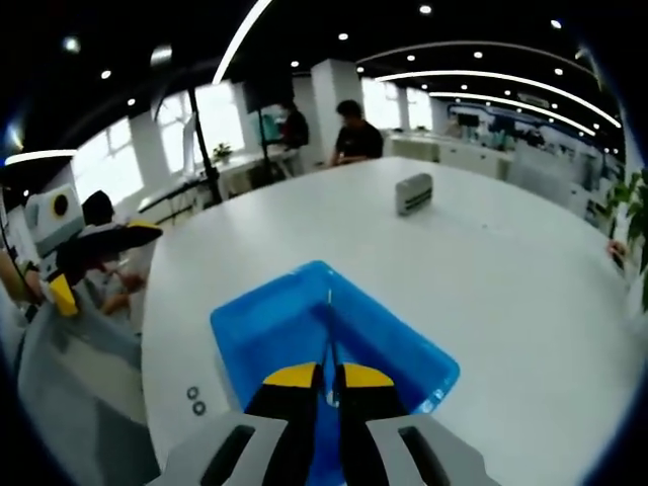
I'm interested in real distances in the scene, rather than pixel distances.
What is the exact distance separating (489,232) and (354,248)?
0.891 ft

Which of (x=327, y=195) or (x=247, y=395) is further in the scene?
(x=327, y=195)

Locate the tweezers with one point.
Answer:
(330,338)

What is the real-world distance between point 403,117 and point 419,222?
19.414 ft

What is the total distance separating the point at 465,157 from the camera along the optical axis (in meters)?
1.84

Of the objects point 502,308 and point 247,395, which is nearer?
point 247,395

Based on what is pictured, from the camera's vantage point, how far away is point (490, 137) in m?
3.19

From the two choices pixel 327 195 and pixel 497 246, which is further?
pixel 327 195

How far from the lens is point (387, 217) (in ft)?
1.35

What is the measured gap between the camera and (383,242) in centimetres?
33.5

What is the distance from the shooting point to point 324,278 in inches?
8.21

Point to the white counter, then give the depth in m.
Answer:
(485, 273), 0.240 m

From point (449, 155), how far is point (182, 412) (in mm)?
2805

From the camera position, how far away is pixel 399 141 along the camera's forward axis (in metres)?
2.55

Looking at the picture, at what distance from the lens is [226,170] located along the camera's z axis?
171.1 centimetres

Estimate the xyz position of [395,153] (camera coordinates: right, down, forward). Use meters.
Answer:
(0.972, -1.504, 2.686)

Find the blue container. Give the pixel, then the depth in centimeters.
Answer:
(265, 325), 20.5 centimeters

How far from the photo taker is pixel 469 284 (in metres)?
0.23

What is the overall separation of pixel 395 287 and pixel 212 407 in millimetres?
239

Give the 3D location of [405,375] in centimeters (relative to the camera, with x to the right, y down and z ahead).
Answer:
(6.3, 9.3, 14.6)
